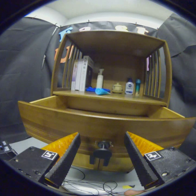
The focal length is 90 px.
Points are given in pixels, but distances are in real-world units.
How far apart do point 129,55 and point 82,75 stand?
423 millimetres

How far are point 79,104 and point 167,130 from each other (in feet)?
1.372

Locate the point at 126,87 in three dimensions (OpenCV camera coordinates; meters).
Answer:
(0.210, -0.091, 0.612)

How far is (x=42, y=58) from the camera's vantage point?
2.973 ft

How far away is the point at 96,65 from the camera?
66.5 centimetres

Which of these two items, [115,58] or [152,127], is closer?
[152,127]

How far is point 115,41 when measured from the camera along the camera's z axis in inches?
16.31

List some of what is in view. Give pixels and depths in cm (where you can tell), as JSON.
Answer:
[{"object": "small bottles", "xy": [129, 88], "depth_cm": 60.9}, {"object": "countertop", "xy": [113, 97], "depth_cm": 33.7}, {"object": "white ceiling", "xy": [104, 9]}, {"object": "pale floor", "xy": [28, 142]}, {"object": "wooden drawer", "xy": [104, 126], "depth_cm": 14.9}]

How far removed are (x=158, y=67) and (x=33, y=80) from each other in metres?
1.295

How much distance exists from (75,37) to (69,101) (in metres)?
0.445

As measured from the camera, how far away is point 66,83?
0.517 meters

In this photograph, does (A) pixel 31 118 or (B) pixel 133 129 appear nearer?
(B) pixel 133 129

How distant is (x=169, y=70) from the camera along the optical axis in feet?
0.864

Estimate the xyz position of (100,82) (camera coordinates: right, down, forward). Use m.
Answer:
(0.018, -0.126, 0.628)

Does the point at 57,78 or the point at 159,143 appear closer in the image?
the point at 159,143

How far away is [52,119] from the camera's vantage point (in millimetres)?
162

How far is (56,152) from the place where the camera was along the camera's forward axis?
75 mm

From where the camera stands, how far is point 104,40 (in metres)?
0.422
